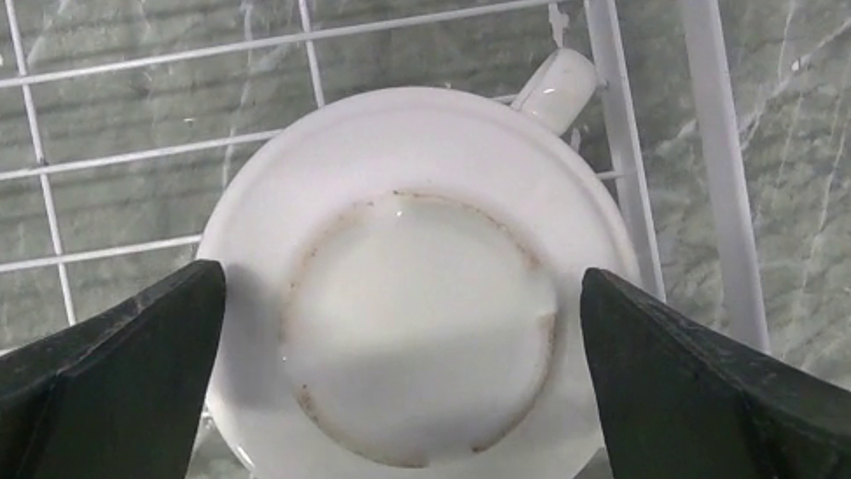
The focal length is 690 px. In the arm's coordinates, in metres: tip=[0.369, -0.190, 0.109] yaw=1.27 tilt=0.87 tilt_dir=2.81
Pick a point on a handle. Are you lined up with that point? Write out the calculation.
Handle: at (561, 84)
Where the gripper would land, going straight down: (413, 279)
Gap right in the image ≈ 0.036 m
Gap up in the image ≈ 0.045 m
Image right, in the arm's axes = (cos(yaw), sin(yaw)) = (cos(1.27), sin(1.27)) = (0.296, 0.955)
Image up, in the arm's axes = (-sin(yaw), cos(yaw)) = (-0.955, 0.296)
Move = gap right × image right + gap up × image up = 0.036 × (0.296, 0.955) + 0.045 × (-0.955, 0.296) = (-0.032, 0.048) m
Target = tip + move = (0.369, -0.190) + (-0.032, 0.048) = (0.337, -0.142) m
Length of the move = √((-0.032)² + 0.048²) = 0.058 m
Lined up (within 0.02 m)? 0.058 ≥ 0.02, so no
